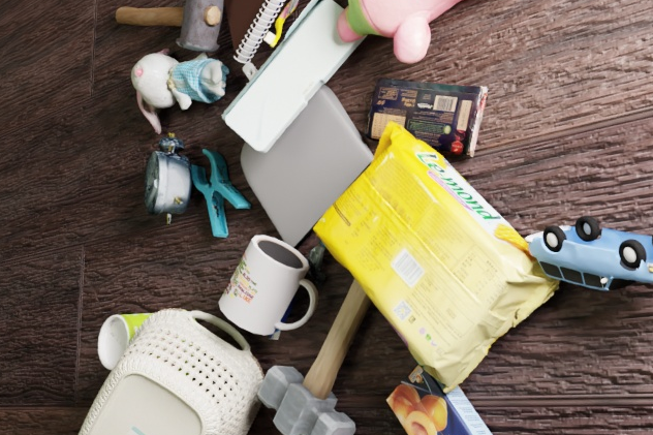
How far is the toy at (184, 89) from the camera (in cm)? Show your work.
Opposite edges: (139, 111), (222, 62)
Actual size parallel to the image plane ≈ 13.5 cm
Size in pixels = √((222 - 139)² + (111 - 62)²) = 96 px
Focal length ≈ 950 px
Distance from the camera = focal length × actual size / size in pixels = 950 × 13.5 / 96 = 133.6 cm
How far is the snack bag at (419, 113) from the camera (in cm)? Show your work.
Opposite edges: (370, 105), (481, 123)
Actual size parallel to the image plane ≈ 12.3 cm
Size in pixels = √((481 - 370)² + (123 - 105)²) = 112 px
Distance from the camera = focal length × actual size / size in pixels = 950 × 12.3 / 112 = 104.3 cm
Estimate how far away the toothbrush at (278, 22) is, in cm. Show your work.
Opposite edges: (293, 5), (267, 45)
Actual size parallel to the image plane ≈ 6.0 cm
Size in pixels = √((293 - 267)² + (45 - 5)²) = 48 px
Distance from the camera = focal length × actual size / size in pixels = 950 × 6.0 / 48 = 118.8 cm
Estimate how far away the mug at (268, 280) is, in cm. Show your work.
Opposite edges: (296, 248), (251, 333)
Actual size parallel to the image plane ≈ 11.2 cm
Size in pixels = √((296 - 251)² + (333 - 248)²) = 96 px
Distance from the camera = focal length × actual size / size in pixels = 950 × 11.2 / 96 = 110.8 cm
